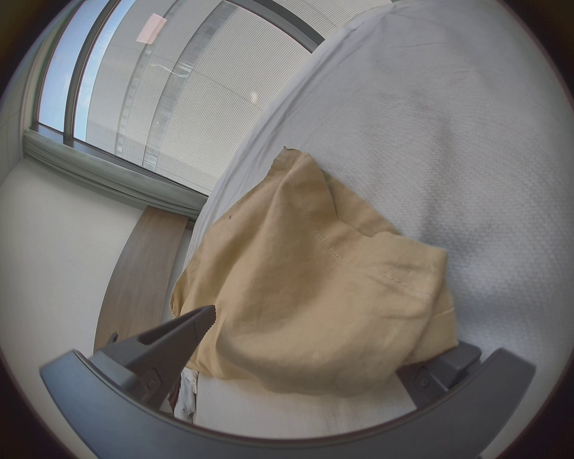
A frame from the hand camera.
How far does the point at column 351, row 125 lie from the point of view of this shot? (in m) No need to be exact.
About 0.13 meters
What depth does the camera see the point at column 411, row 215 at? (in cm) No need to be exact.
About 7 centimeters
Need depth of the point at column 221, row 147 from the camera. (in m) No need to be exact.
About 1.01 meters
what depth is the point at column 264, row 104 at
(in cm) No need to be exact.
About 84 centimeters
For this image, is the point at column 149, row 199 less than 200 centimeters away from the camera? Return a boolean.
True
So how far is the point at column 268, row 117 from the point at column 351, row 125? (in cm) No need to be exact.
About 47 centimeters
